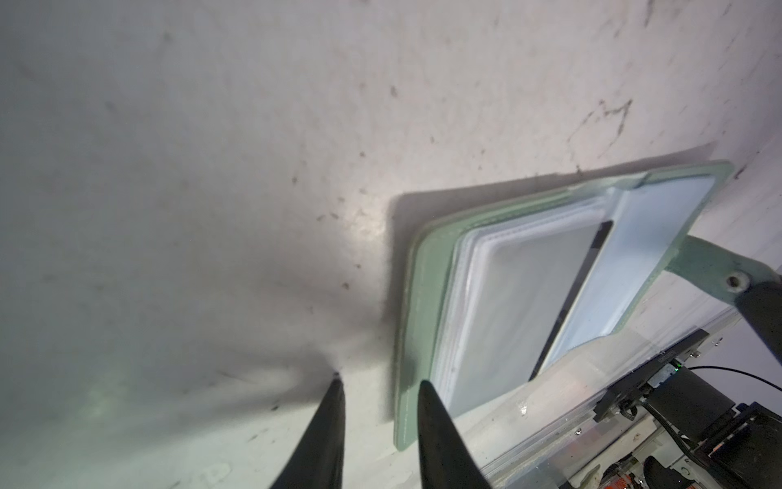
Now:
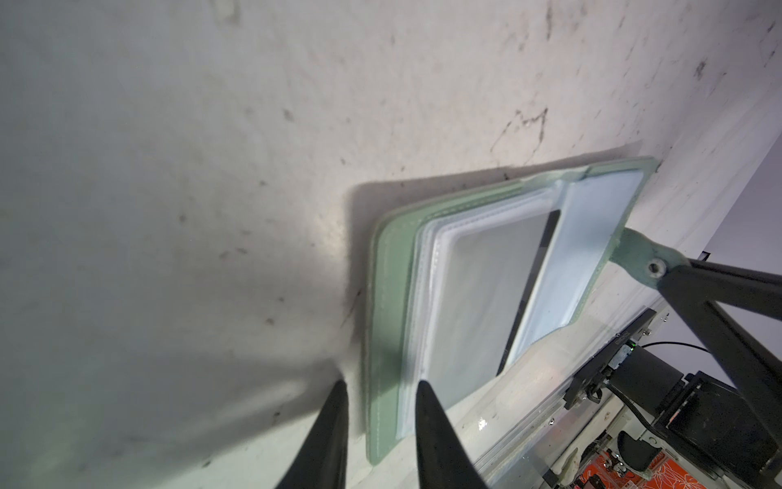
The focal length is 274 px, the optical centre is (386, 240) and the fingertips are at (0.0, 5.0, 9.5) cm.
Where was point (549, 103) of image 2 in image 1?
[634, 95]
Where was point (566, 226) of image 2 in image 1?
[616, 236]
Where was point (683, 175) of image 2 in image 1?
[766, 184]
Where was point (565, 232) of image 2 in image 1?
[615, 242]
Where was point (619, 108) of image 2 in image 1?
[708, 104]
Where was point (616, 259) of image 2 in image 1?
[674, 269]
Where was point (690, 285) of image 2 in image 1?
[776, 304]
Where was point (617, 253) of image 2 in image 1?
[676, 263]
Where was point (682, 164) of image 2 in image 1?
[767, 172]
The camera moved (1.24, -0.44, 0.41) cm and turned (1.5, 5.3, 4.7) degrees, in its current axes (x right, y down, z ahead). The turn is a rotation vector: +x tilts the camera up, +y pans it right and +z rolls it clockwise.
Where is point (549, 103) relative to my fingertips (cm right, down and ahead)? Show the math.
Same point in image 1: (634, 95)
Lens distortion: small
Without the rotation = (634, 95) rotated by (-1.5, -5.3, -4.7) degrees = (578, 97)
Shift in x = 578 - 549 = 29 px
Pixels from centre = 578 - 386 = 192 px
Depth = (focal length · move right - pixels from centre · move ahead) / shift = (274 · 1.24 - 192 · 0.41) / 29 = (339.76 - 78.72) / 29 = 261.04 / 29 = 9.0 cm
Right of the camera ≈ 5.4 cm
Down from the camera ≈ -4.2 cm
From the fingertips = (right, down, depth) - fingertips = (5.4, -4.2, 9.0) - (0.0, 5.0, 9.5) = (5.4, -9.2, -0.5) cm
Would the fingertips close on that exact spot? no
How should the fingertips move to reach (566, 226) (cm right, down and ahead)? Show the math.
Same point in image 1: (616, 236)
Lens distortion: small
Without the rotation = (616, 236) rotated by (-1.5, -5.3, -4.7) degrees = (575, 227)
Shift in x = 575 - 566 = 9 px, too small to triangulate
Estimated depth ≈ 11.6 cm
Right of the camera = (x - centre x) · depth / focal length = (566 - 386) · 11.6 / 274 = 7.6 cm
Down from the camera = (y - centre y) · depth / focal length = (226 - 240) · 11.6 / 274 = -0.6 cm
From the fingertips = (right, down, depth) - fingertips = (7.6, -0.6, 11.6) - (0.0, 5.0, 9.5) = (7.6, -5.6, 2.1) cm
Would the fingertips close on that exact spot? no
